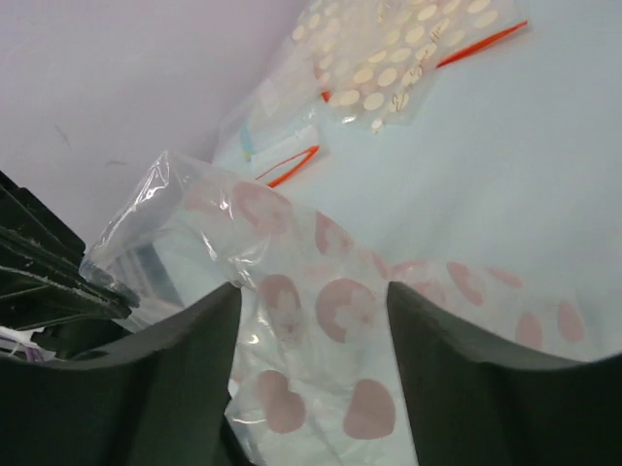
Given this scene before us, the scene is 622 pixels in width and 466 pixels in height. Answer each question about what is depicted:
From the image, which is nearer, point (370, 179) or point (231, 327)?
point (231, 327)

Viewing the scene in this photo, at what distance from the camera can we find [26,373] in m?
0.05

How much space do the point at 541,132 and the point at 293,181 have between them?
29.5 cm

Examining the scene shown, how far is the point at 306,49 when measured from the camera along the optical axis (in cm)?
61.3

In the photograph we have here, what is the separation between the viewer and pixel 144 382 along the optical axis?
73mm

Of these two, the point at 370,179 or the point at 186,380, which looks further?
the point at 370,179

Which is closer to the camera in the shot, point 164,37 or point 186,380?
point 186,380

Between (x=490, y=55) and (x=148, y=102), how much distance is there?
0.58 metres

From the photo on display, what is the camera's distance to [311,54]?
1.967 ft

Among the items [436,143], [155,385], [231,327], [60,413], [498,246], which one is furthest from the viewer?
[436,143]

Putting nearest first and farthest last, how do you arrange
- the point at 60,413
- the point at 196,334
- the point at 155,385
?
the point at 60,413
the point at 155,385
the point at 196,334

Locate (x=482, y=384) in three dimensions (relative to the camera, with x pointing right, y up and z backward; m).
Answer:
(0.031, -0.028, -0.071)

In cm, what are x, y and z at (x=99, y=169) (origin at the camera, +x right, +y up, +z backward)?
(-40.9, 12.4, -71.4)

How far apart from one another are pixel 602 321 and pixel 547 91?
0.21 m

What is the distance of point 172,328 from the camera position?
9.7cm

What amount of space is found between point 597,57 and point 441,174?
0.16m

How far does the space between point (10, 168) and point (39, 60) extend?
0.622 feet

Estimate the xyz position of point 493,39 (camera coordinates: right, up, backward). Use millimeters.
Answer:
(194, 214, -410)

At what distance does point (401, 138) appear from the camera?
434mm

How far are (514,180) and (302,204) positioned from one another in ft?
0.80

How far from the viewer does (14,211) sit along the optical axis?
0.562 feet

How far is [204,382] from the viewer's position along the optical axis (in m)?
0.10

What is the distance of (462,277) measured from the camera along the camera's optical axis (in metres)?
0.33
